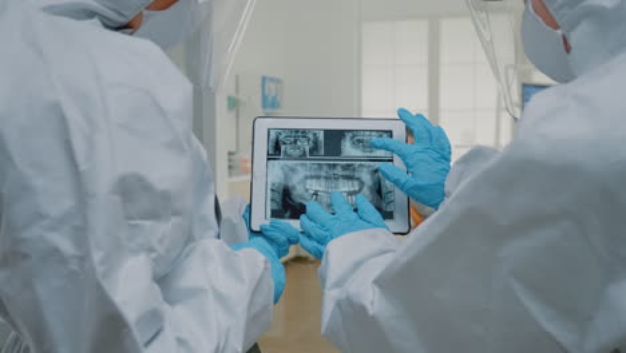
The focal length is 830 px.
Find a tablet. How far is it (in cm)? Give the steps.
Position in the image: (323, 167)
Opposite edges: (253, 166), (403, 166)
Span in the image = 403 - 253 = 150 px
Actual span ≈ 23.2 cm
Depth = focal length * actual span / span in the image = 830 * 23.2 / 150 = 128.4 cm
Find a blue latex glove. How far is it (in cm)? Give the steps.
Position in the image: (419, 161)
Opposite edges: (408, 111), (428, 206)
Span in the image = sqrt((428 - 408)^2 + (206 - 111)^2) = 97 px
Actual span ≈ 14.7 cm
Depth = focal length * actual span / span in the image = 830 * 14.7 / 97 = 125.8 cm
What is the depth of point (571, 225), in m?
0.863
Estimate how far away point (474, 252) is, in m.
0.905
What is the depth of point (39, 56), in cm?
90.0
